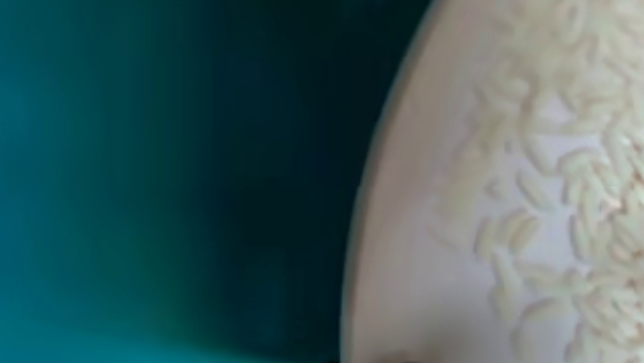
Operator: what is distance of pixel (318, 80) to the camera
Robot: 0.090 m.
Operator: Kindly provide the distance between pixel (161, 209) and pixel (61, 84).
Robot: 0.022 m.
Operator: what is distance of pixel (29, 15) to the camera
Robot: 0.089 m.
